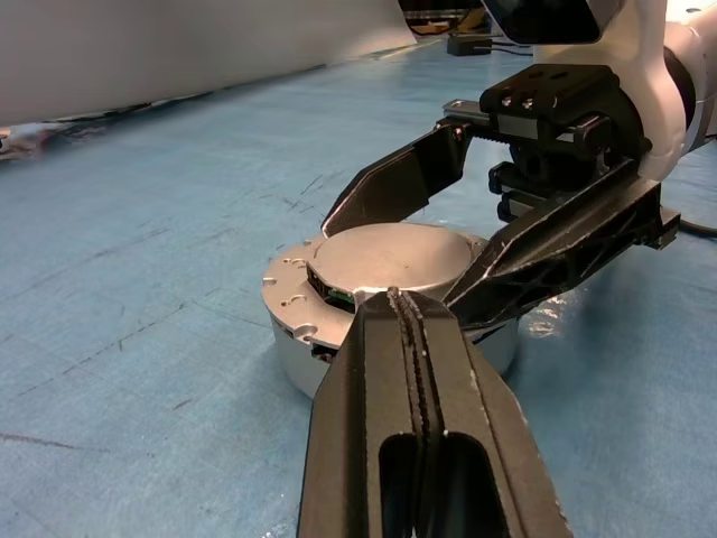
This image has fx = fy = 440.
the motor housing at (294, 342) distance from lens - 14.5 cm
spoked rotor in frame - nope
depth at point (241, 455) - 14.4 cm
